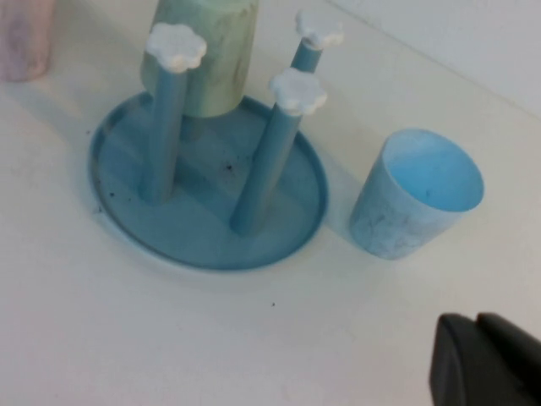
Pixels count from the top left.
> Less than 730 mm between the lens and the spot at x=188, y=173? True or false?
True.
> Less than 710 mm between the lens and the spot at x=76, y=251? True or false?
True.
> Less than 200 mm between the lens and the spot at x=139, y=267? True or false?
False.
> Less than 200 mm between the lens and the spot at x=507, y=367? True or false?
True.
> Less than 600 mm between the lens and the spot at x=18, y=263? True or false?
True.
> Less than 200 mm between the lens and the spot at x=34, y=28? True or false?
False.
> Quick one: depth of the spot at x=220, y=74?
~339 mm.
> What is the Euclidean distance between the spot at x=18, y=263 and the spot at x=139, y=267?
~74 mm.
